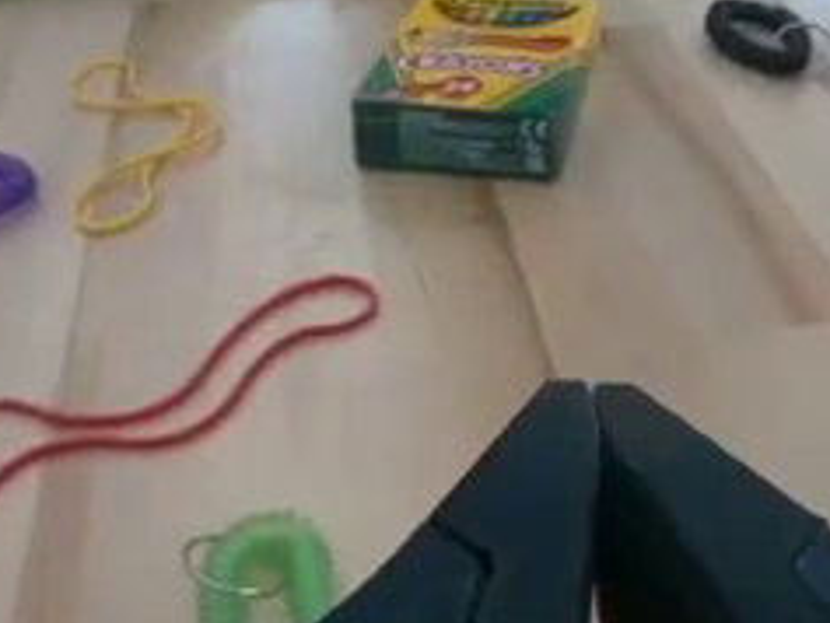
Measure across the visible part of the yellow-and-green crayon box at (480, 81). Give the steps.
Physical span ≈ 7.6 cm
Edge pixels: (370, 76), (583, 87)
Apparent span = sqrt((583 - 370)^2 + (87 - 76)^2) = 213 px
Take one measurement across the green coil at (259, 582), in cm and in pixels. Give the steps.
Physical span ≈ 3.1 cm
Edge pixels: (197, 590), (332, 573)
Apparent span = sqrt((332 - 197)^2 + (590 - 573)^2) = 136 px
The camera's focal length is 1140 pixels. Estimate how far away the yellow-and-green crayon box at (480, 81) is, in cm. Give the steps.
Distance = focal length * physical span / apparent span = 1140 * 7.6 / 213 = 40.7 cm
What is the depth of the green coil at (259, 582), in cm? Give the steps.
Distance = focal length * physical span / apparent span = 1140 * 3.1 / 136 = 26.0 cm
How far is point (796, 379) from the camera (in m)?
0.310
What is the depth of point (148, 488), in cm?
28.8
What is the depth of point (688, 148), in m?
0.410
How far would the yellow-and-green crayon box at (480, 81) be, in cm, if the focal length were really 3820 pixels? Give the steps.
Distance = focal length * physical span / apparent span = 3820 * 7.6 / 213 = 136.3 cm
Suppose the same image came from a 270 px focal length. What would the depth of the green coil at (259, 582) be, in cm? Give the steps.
Distance = focal length * physical span / apparent span = 270 * 3.1 / 136 = 6.2 cm
